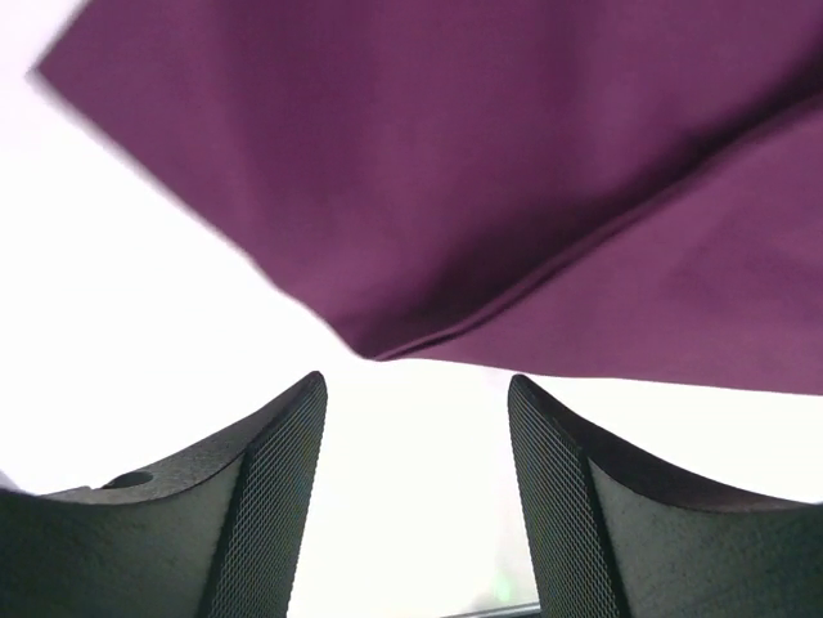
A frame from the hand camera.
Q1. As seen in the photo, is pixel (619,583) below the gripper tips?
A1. yes

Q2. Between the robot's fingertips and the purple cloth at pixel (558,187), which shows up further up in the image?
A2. the purple cloth at pixel (558,187)

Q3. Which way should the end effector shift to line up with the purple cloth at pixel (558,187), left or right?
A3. right

